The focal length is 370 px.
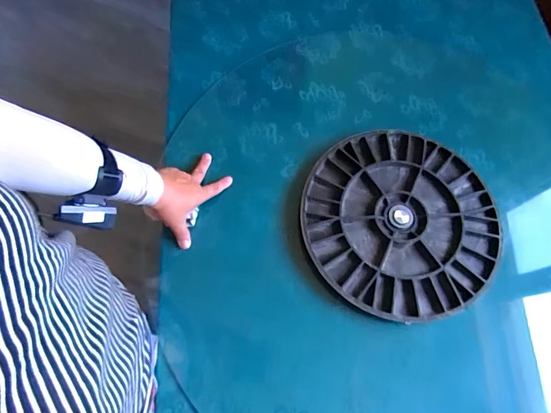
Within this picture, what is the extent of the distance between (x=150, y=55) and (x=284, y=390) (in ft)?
5.40

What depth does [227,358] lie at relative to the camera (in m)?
0.61

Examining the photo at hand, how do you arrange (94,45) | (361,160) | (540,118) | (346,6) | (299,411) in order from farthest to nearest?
(94,45), (346,6), (540,118), (361,160), (299,411)

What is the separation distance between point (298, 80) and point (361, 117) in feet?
0.50

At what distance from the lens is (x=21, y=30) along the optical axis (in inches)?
72.61

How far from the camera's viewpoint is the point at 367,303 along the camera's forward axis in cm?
59.0

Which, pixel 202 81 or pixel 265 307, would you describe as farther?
pixel 202 81

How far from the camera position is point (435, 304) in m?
0.59

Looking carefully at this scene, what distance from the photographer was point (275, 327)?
2.049ft

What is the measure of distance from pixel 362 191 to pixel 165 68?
1383 mm

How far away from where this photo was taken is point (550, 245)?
70.4cm

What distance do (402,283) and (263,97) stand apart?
441 millimetres

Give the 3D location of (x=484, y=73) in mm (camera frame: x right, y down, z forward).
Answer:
(454, -289, 807)

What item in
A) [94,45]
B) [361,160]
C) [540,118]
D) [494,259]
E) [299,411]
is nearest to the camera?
[299,411]

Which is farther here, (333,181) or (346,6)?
(346,6)

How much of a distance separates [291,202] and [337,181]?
0.09 metres

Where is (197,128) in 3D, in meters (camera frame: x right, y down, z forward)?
(-0.151, -0.150, 0.715)

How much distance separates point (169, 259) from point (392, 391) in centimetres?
43.0

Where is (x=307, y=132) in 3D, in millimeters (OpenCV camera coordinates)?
(64, -147, 733)

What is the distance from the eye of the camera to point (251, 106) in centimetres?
73.5

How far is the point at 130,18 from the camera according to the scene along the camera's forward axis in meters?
1.74

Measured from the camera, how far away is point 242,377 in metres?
0.59

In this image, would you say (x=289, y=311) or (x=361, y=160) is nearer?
(x=289, y=311)
